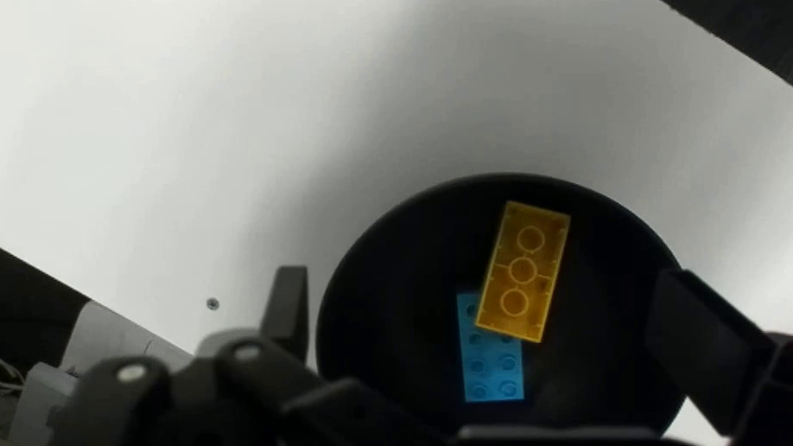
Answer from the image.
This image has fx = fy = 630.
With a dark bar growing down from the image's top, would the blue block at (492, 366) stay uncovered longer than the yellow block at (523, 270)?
yes
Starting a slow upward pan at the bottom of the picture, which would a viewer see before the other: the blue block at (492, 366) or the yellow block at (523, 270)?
the blue block
